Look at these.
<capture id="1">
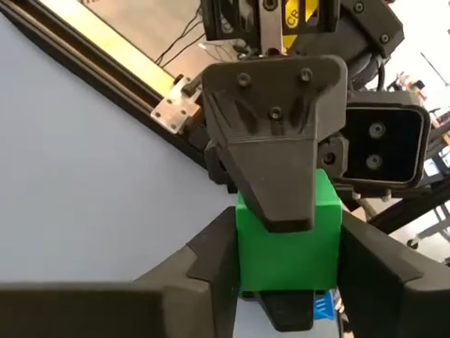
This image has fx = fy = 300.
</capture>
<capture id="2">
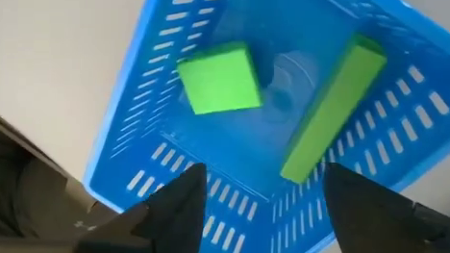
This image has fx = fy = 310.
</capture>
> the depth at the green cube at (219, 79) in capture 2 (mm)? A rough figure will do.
roughly 144 millimeters
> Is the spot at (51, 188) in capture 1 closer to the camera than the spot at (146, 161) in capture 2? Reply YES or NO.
NO
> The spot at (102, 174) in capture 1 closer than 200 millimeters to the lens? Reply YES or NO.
NO
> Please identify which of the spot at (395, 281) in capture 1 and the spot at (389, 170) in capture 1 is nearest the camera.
the spot at (395, 281) in capture 1
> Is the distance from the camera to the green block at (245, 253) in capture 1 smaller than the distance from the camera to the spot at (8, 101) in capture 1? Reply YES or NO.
YES
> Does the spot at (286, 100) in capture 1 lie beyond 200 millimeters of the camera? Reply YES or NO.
NO
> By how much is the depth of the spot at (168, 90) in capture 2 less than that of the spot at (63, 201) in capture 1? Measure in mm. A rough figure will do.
173 millimeters
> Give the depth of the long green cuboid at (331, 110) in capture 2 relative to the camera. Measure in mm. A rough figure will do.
roughly 135 millimeters
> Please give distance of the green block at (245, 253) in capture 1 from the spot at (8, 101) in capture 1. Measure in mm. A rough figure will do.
roughly 397 millimeters
